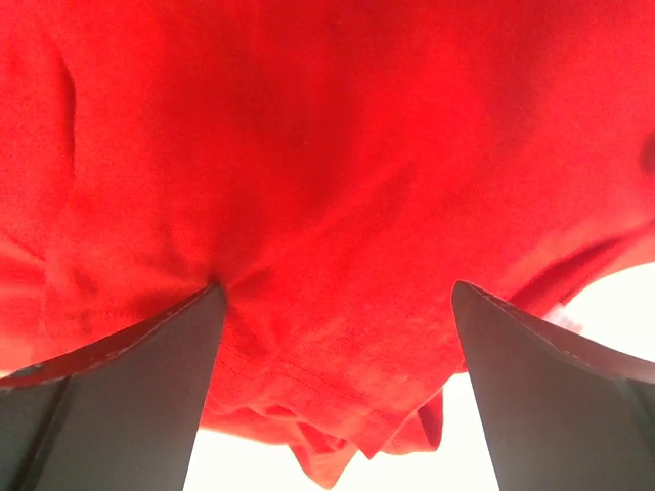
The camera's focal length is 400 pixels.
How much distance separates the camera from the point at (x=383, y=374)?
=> about 0.177 m
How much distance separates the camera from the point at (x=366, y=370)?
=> about 0.175 m
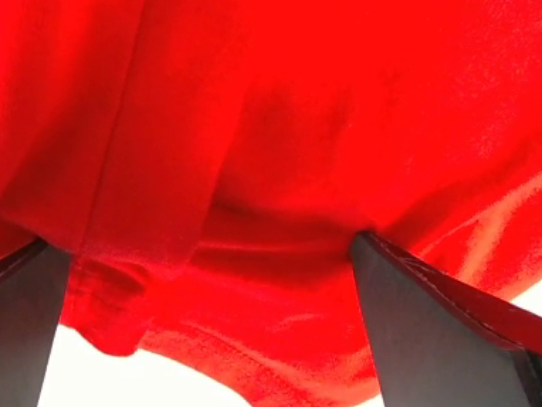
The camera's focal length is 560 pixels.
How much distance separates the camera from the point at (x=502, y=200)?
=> about 0.134 m
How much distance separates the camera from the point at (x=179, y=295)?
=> about 0.149 m
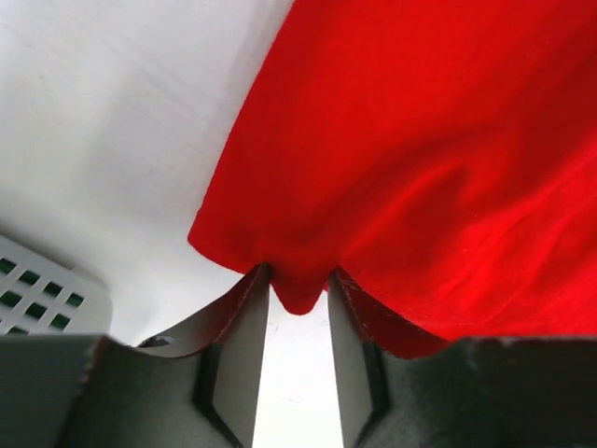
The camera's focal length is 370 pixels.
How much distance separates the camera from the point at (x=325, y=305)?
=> about 0.180 m
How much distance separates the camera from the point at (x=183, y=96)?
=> about 0.119 m
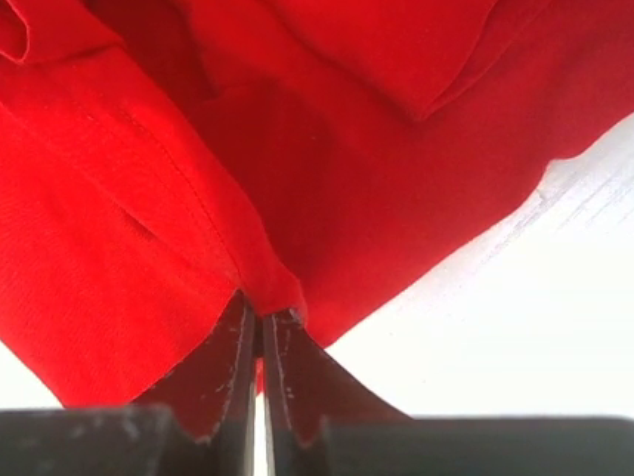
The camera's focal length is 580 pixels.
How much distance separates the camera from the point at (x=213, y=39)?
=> about 0.207 m
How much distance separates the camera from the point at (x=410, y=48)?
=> about 0.185 m
